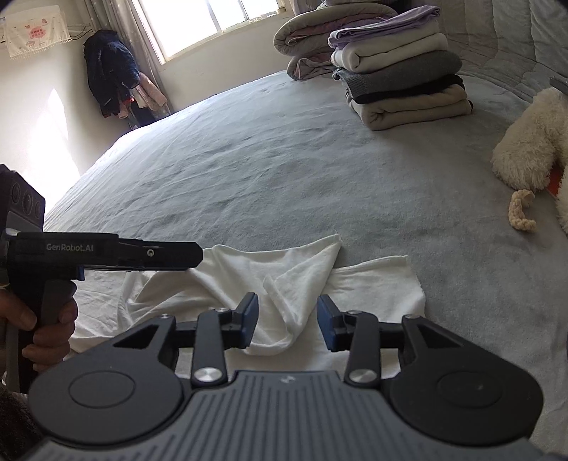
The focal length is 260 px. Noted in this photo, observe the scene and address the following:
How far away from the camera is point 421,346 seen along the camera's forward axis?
6.4 centimetres

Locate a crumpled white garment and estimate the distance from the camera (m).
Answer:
(284, 283), 0.186 m

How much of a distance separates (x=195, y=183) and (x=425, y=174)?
0.376 m

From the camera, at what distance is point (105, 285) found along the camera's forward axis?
310 mm

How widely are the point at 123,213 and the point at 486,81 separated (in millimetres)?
832

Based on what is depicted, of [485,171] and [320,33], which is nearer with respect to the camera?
[485,171]

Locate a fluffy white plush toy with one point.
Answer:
[529,141]

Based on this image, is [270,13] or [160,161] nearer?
[160,161]

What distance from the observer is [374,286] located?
0.601 feet

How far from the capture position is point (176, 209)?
0.400m

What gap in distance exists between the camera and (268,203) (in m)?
0.318

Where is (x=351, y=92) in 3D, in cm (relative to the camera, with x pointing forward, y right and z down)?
(33.2, 9.5, -20.7)

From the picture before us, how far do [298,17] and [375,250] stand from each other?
0.992 metres

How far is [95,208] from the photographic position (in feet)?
2.041

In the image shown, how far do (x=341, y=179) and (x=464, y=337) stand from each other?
22.6cm

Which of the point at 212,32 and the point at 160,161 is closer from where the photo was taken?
the point at 160,161

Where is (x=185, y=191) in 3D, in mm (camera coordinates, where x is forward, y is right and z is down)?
(445, -180, -79)

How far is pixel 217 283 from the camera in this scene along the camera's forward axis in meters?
0.203

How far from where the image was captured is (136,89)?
2.052 m
